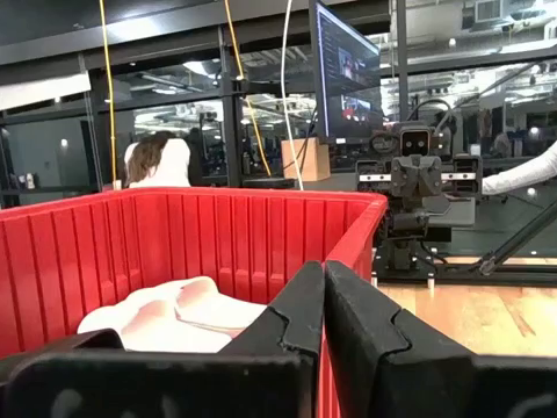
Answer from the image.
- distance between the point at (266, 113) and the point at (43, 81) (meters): 2.45
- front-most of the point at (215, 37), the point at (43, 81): point at (215, 37)
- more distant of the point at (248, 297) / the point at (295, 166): point at (295, 166)
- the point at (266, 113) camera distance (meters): 3.54
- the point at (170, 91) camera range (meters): 3.90
